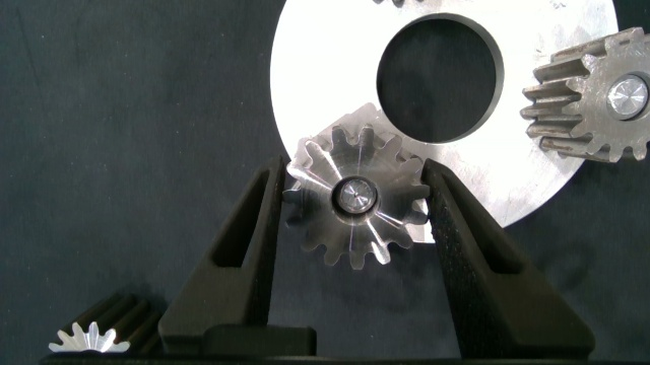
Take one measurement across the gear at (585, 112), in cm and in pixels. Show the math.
True span ≈ 3.9 cm
Edges: (585, 44), (585, 157)
Apparent span = 157 − 44 = 113 px
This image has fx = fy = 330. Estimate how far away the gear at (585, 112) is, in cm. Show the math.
Distance from the camera = focal length × true span / apparent span = 330 × 3.9 / 113 = 11.4 cm
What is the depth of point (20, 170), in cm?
15.8
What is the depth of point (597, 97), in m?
0.107
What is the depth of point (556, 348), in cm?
6.3
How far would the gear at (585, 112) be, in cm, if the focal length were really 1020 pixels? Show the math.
Distance from the camera = focal length × true span / apparent span = 1020 × 3.9 / 113 = 35.2 cm
